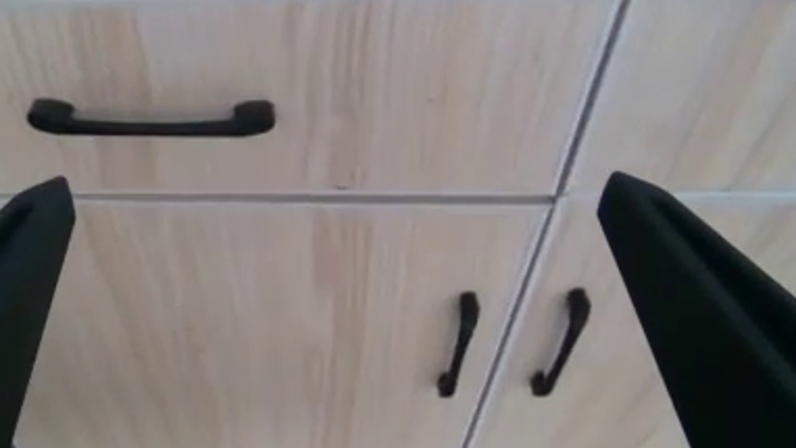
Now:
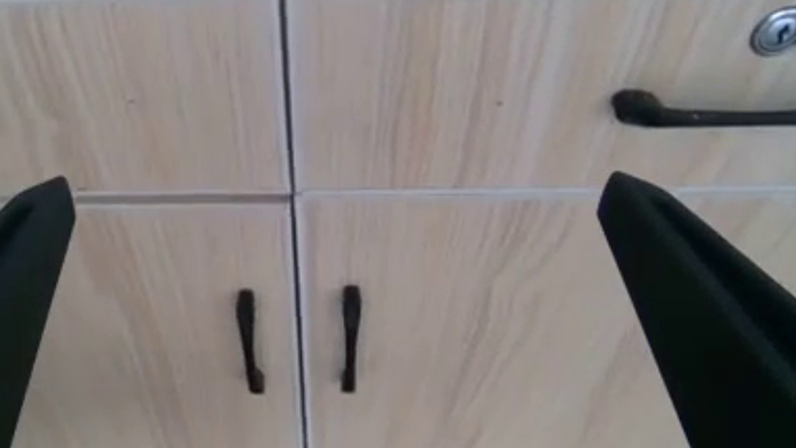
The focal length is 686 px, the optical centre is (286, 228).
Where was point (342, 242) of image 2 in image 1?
[587, 246]
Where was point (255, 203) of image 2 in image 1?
[517, 204]
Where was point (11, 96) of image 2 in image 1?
[307, 93]
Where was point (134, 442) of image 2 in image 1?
[293, 444]
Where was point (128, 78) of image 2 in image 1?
[436, 76]
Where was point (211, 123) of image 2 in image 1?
[499, 124]
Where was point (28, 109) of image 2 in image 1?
[317, 106]
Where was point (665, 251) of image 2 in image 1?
on the gripper
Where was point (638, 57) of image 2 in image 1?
out of view
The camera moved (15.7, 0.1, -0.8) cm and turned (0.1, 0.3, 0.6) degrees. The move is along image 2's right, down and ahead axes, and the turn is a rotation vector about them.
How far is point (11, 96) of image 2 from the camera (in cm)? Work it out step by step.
Same point in image 1: (307, 93)
Lens distortion: small
With the camera's turn undone = (307, 93) rotated by (-0.1, -0.3, -0.6) degrees = (302, 94)
Parallax in x = 302 - 11 = 291 px
Pixels from centre = 302 - 286 = 16 px
Depth = (focal length · move right - pixels from centre · move ahead) / parallax = (686 · 15.7 - 16 · (-0.8)) / 291 = (10770.2 - (-12.8)) / 291 = 10783 / 291 = 37.1 cm
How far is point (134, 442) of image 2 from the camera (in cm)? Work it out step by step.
Same point in image 1: (293, 444)
Lens distortion: small
With the camera's turn undone = (293, 444) rotated by (-0.1, -0.3, -0.6) degrees = (292, 445)
Parallax in x = 292 - 134 = 158 px
Pixels from centre = 292 - 286 = 6 px
Depth = (focal length · move right - pixels from centre · move ahead) / parallax = (686 · 15.7 - 6 · (-0.8)) / 158 = (10770.2 - (-4.8)) / 158 = 10775 / 158 = 68.2 cm
